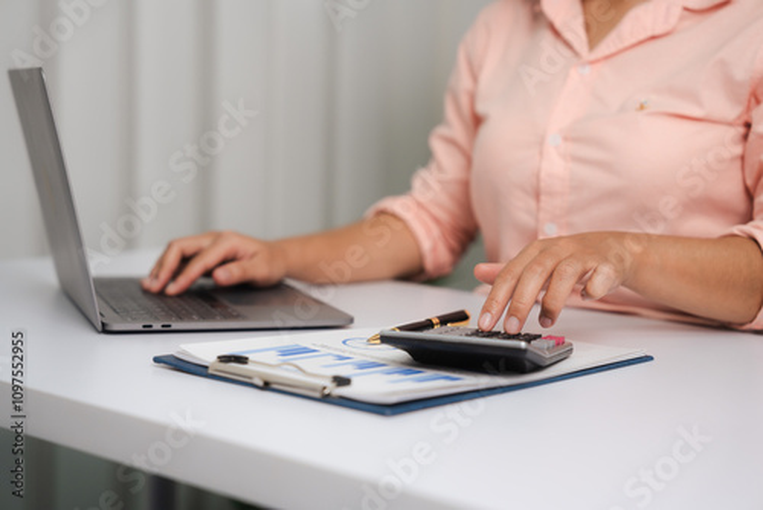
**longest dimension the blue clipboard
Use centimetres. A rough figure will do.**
31

